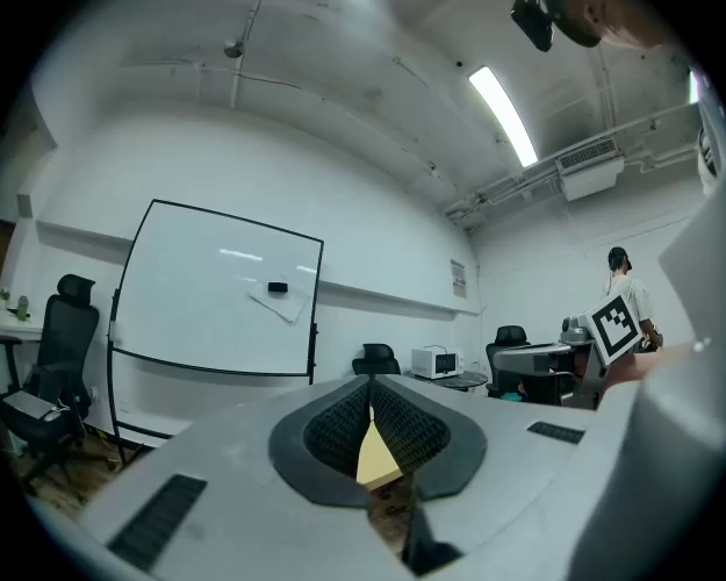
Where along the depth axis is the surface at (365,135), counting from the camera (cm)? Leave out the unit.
153.2
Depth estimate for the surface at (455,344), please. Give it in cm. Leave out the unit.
229.0
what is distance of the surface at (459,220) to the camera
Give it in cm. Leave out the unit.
272.5
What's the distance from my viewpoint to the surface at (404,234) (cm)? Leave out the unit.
192.5
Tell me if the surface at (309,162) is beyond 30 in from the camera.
yes
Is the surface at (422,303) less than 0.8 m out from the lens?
no
